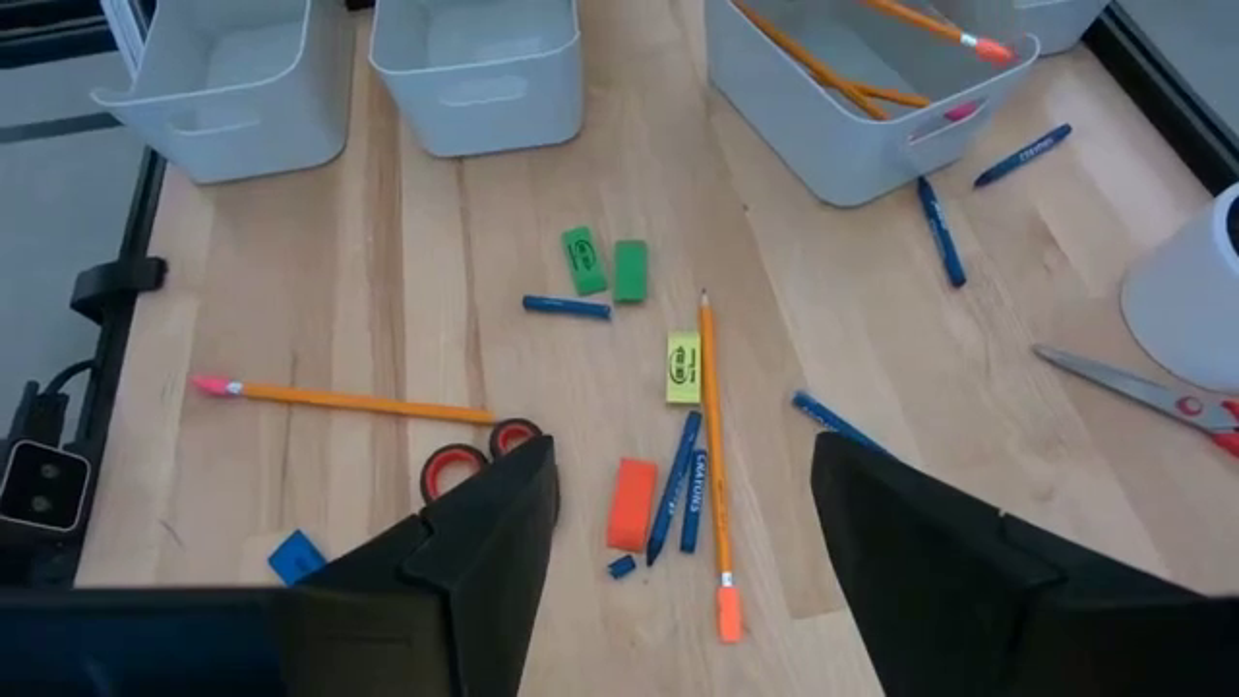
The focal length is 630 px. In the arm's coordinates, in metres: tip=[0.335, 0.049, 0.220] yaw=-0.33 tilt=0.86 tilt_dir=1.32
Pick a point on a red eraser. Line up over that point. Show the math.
Red eraser: pixel (634, 502)
Where the gripper would land: (687, 610)
Offset right in the image: about -0.026 m
Offset up in the image: about 0.054 m
Image right, in the arm's axes = (cos(yaw), sin(yaw)) = (cos(-0.33), sin(-0.33)) = (0.946, -0.324)
Image up, in the arm's axes = (-sin(yaw), cos(yaw)) = (0.324, 0.946)
Move = offset right * image right + offset up * image up = -0.026 * (0.946, -0.324) + 0.054 * (0.324, 0.946) = (-0.007, 0.060) m
Goal = tip + move = (0.335, 0.049) + (-0.007, 0.060) = (0.328, 0.109) m
Length of the move = sqrt((-0.007)^2 + 0.060^2) = 0.060 m
Lined up before the move (within 0.02 m)? 0.060 >= 0.02, so no
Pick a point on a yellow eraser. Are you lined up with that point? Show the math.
Yellow eraser: pixel (682, 368)
Where the gripper would land: (687, 610)
Offset right in the image: about 0.003 m
Offset up in the image: about 0.132 m
Image right, in the arm's axes = (cos(yaw), sin(yaw)) = (cos(-0.33), sin(-0.33)) = (0.946, -0.324)
Image up, in the arm's axes = (-sin(yaw), cos(yaw)) = (0.324, 0.946)
Move = offset right * image right + offset up * image up = 0.003 * (0.946, -0.324) + 0.132 * (0.324, 0.946) = (0.046, 0.124) m
Goal = tip + move = (0.335, 0.049) + (0.046, 0.124) = (0.381, 0.173) m
Length of the move = sqrt(0.046^2 + 0.124^2) = 0.132 m
Lined up (within 0.02 m)? 0.132 >= 0.02, so no
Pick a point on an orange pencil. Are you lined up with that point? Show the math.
Orange pencil: pixel (715, 465)
Where the gripper would land: (687, 610)
Offset right in the image: about 0.018 m
Offset up in the image: about 0.073 m
Image right, in the arm's axes = (cos(yaw), sin(yaw)) = (cos(-0.33), sin(-0.33)) = (0.946, -0.324)
Image up, in the arm's axes = (-sin(yaw), cos(yaw)) = (0.324, 0.946)
Move = offset right * image right + offset up * image up = 0.018 * (0.946, -0.324) + 0.073 * (0.324, 0.946) = (0.041, 0.063) m
Goal = tip + move = (0.335, 0.049) + (0.041, 0.063) = (0.376, 0.112) m
Length of the move = sqrt(0.041^2 + 0.063^2) = 0.075 m
Lined up (within 0.02 m)? 0.075 >= 0.02, so no
